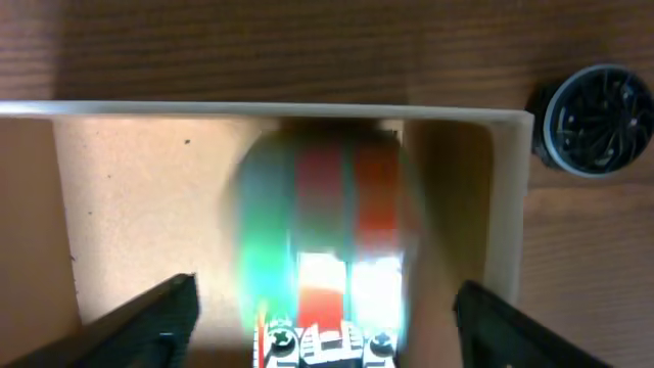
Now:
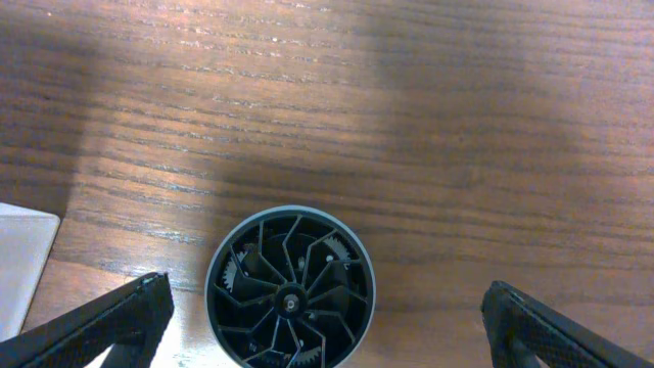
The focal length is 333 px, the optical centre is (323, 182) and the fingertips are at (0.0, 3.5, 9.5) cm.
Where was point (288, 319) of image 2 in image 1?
[621, 133]
